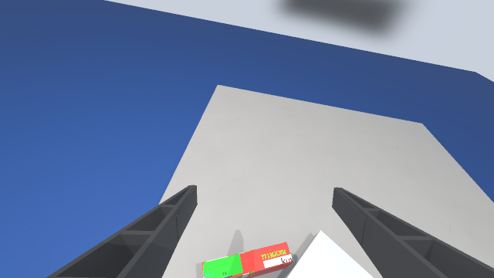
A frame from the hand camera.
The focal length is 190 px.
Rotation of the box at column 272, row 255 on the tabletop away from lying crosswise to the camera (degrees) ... 14
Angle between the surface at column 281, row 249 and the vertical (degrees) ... 90
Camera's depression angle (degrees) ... 43
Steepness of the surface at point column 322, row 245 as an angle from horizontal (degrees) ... 0
